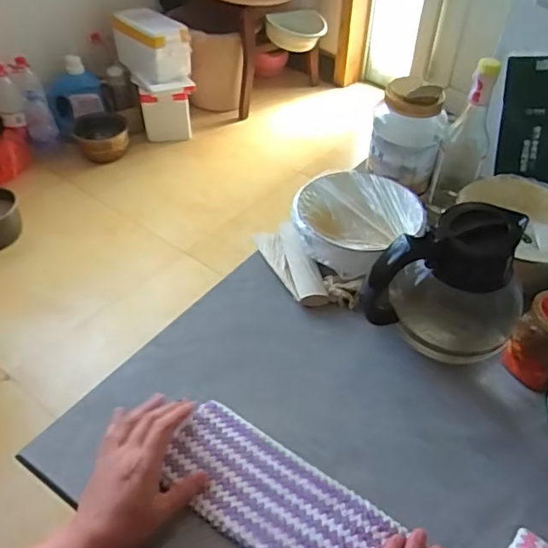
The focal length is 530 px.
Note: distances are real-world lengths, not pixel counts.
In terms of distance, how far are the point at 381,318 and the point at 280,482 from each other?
0.220 metres

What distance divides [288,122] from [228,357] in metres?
1.676

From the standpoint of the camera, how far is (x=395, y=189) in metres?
0.746

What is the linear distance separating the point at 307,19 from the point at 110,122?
0.845 meters

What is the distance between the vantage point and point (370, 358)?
637mm

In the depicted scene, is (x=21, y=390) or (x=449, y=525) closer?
(x=449, y=525)

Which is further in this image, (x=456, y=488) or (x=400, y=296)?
(x=400, y=296)

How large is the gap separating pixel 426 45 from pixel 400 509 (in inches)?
81.88

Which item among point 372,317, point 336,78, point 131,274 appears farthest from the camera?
point 336,78

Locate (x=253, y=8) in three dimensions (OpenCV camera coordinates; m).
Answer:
(-0.069, -0.948, 1.943)

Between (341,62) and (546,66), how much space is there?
1705 millimetres

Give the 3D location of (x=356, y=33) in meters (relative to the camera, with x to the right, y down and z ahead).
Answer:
(0.352, -1.016, 2.264)

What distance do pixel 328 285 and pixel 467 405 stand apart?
23.0 centimetres

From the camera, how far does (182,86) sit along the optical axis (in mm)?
1899

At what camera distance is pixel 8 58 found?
1783 millimetres

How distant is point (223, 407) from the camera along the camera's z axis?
0.579 m

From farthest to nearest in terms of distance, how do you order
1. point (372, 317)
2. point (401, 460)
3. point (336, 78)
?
1. point (336, 78)
2. point (372, 317)
3. point (401, 460)

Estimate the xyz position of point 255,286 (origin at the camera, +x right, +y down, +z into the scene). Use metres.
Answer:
(-0.024, 0.018, 0.716)

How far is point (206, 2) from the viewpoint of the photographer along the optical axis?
6.355 ft

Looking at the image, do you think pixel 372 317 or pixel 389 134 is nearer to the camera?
pixel 372 317

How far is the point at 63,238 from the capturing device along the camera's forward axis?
1.630m

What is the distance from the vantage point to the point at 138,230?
1.660 m

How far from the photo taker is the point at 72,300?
1489 millimetres
